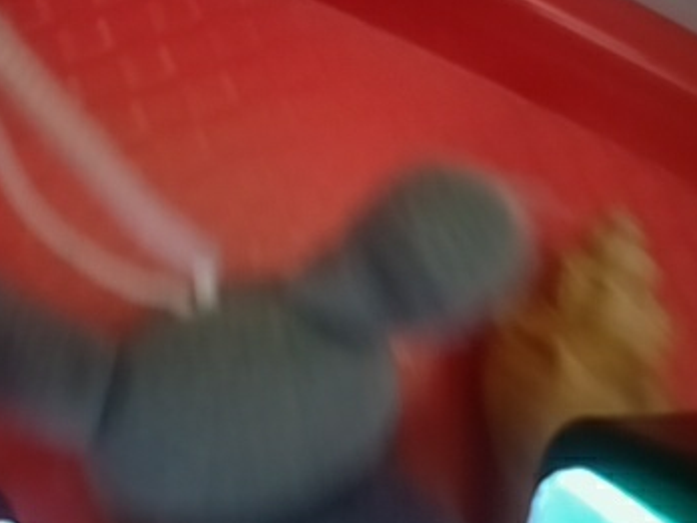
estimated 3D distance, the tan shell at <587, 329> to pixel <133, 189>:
0.072 m
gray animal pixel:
<245, 427>
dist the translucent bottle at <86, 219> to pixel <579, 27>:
not found
